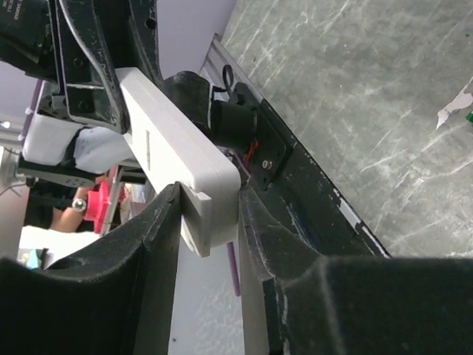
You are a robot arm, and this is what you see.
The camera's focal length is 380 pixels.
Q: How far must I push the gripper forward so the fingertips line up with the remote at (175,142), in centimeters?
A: 1.7 centimeters
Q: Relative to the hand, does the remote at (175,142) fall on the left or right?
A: left
